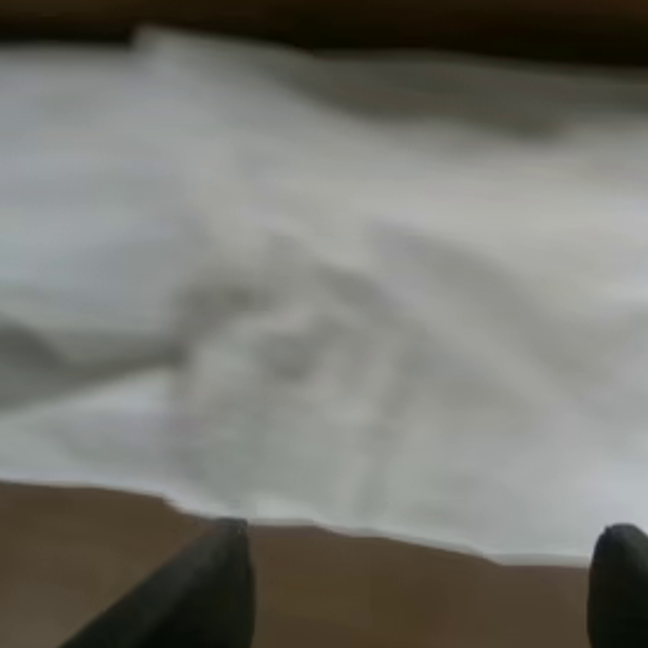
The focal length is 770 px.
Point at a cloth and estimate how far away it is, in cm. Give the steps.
Location: (366, 295)
Edge pixels: (207, 511), (241, 44)
Span in the image = sqrt((241 - 207)^2 + (511 - 44)^2) = 468 px
Physical span: about 15.9 cm
Depth = focal length * physical span / span in the image = 770 * 15.9 / 468 = 26.2 cm
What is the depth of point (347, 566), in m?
0.270
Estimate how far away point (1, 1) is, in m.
0.234
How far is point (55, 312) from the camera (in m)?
0.258
